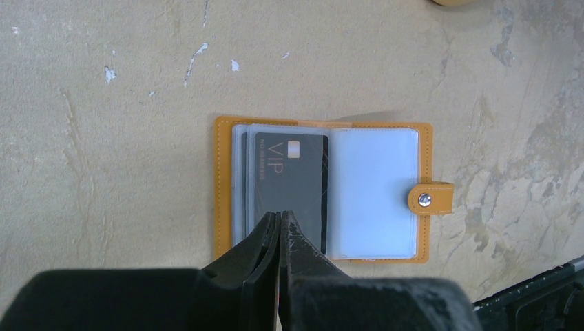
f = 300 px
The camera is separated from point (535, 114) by 31.9 centimeters.
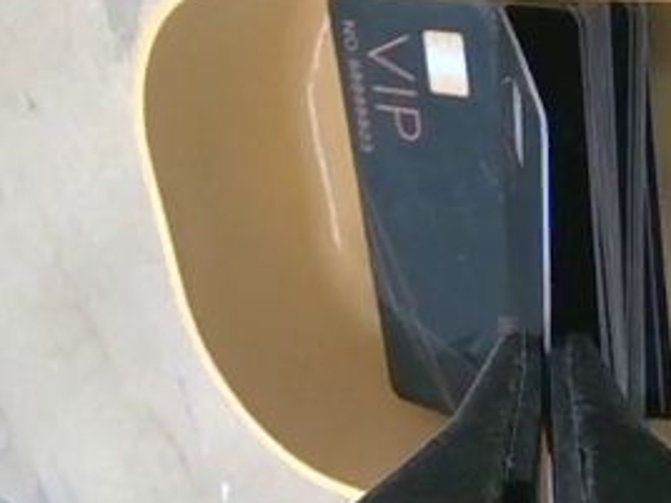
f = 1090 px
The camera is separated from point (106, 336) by 35.6 centimeters.
